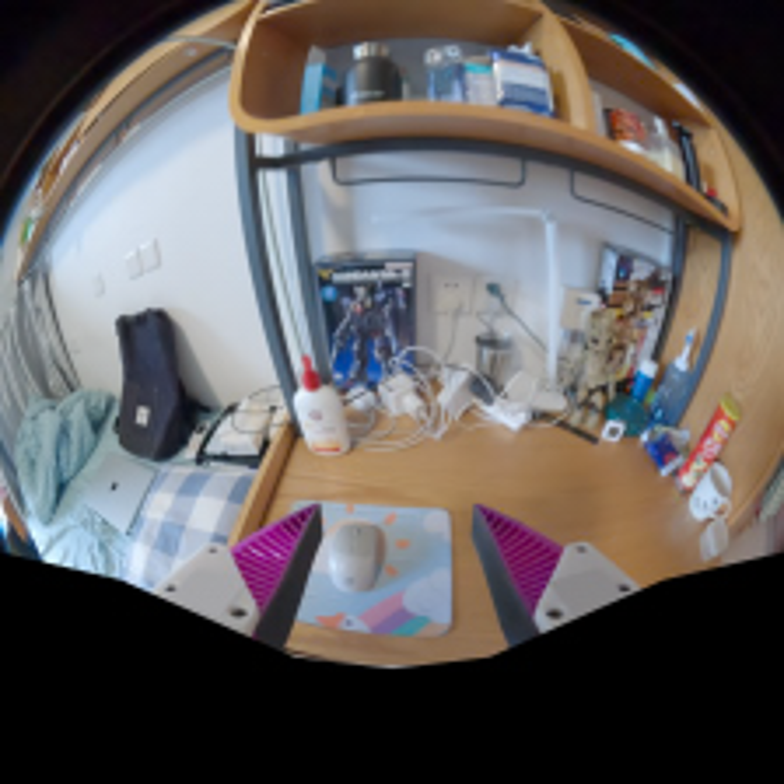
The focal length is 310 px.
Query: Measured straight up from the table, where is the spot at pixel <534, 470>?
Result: ~0.0cm
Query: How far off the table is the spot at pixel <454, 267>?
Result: ~26.8cm
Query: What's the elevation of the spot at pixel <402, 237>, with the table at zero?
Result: ~33.3cm
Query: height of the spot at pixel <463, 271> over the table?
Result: ~26.2cm
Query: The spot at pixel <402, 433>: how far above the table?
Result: ~0.0cm
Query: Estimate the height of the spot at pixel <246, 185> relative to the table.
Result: ~47.6cm
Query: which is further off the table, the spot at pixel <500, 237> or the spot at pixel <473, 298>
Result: the spot at pixel <500, 237>
